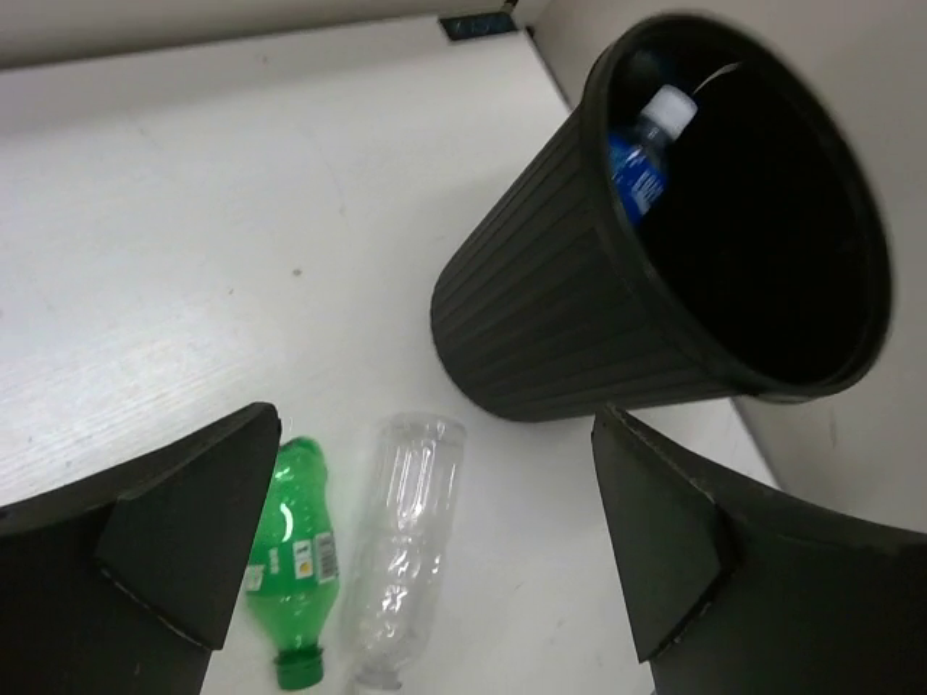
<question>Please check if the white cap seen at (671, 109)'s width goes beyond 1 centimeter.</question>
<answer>Yes.</answer>
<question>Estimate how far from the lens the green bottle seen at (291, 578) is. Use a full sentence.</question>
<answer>The green bottle seen at (291, 578) appears at a camera distance of 35.9 centimeters.</answer>
